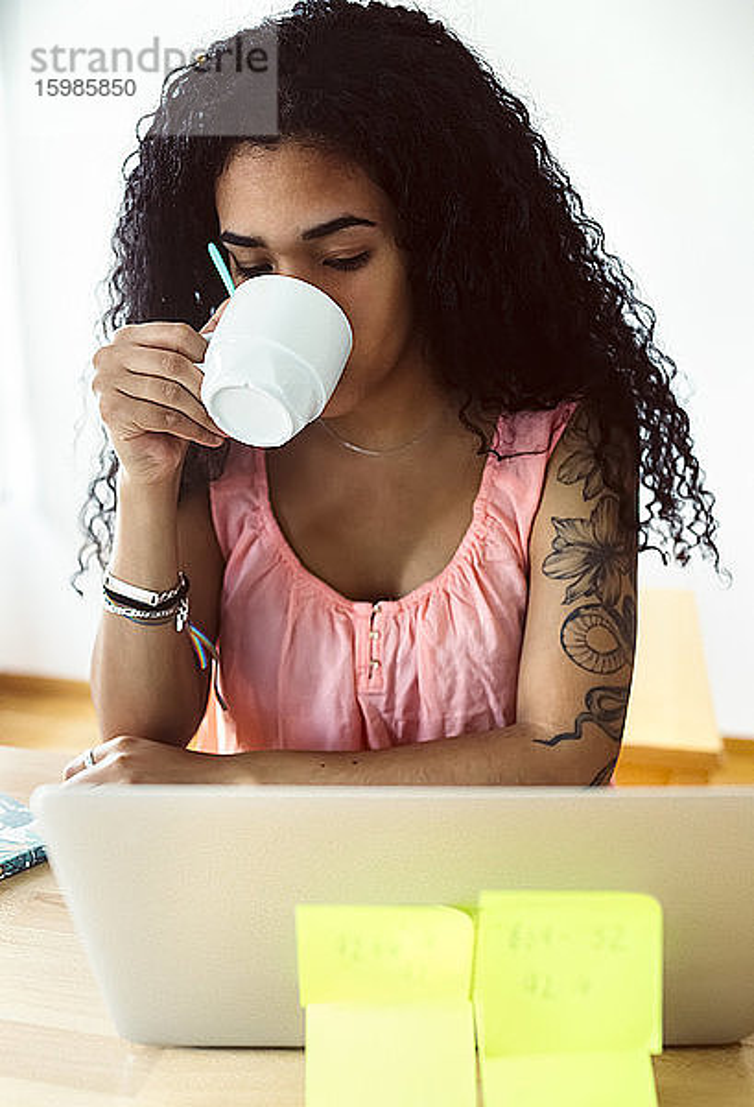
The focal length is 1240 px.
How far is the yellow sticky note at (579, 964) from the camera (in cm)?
65.2
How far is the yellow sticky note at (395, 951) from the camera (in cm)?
65.9
